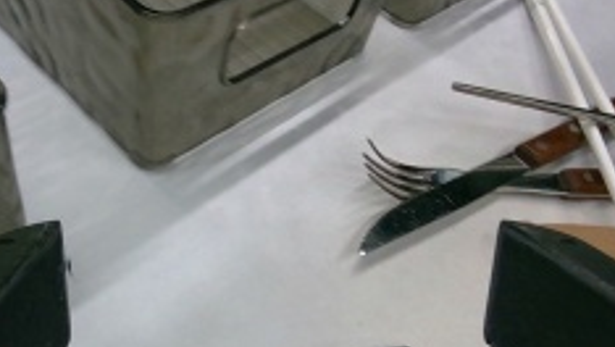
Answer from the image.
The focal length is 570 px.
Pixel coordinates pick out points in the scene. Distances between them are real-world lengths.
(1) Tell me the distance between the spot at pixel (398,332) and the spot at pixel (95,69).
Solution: Around 15 centimeters.
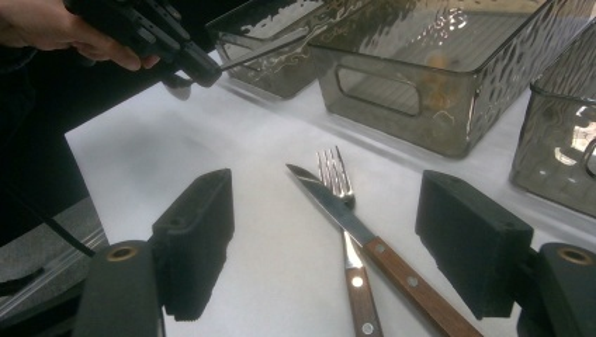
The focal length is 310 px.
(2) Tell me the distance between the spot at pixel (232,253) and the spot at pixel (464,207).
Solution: Around 19 centimeters.
